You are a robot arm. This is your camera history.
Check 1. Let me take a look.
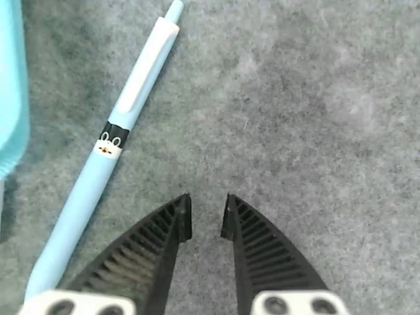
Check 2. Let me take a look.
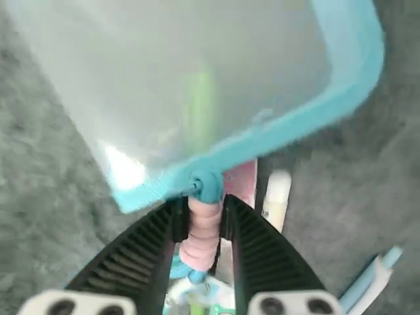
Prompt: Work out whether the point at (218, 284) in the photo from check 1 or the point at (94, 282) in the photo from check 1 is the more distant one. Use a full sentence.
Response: The point at (218, 284) in the photo from check 1 is farther.

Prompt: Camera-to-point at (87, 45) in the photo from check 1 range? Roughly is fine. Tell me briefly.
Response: 5 inches from the camera.

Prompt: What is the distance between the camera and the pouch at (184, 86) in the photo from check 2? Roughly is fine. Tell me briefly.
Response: It's 6 inches away.

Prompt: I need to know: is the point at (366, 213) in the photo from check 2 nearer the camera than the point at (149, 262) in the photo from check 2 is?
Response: No.

